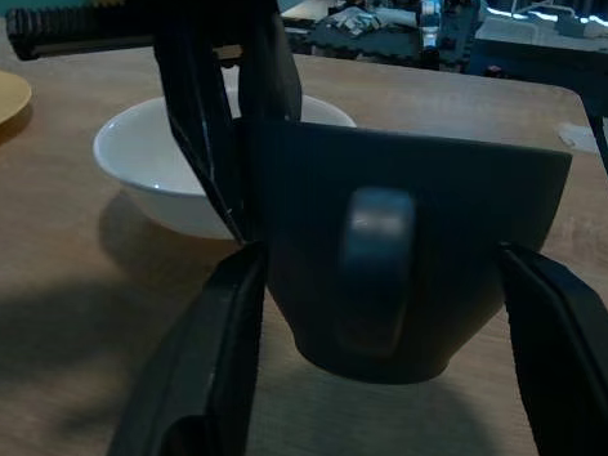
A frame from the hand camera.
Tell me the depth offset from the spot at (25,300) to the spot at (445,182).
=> Approximately -14.9 centimetres.
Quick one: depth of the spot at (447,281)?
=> Approximately 11.9 centimetres.
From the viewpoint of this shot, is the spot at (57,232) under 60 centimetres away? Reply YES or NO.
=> YES.
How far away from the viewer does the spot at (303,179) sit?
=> Approximately 11.8 centimetres.
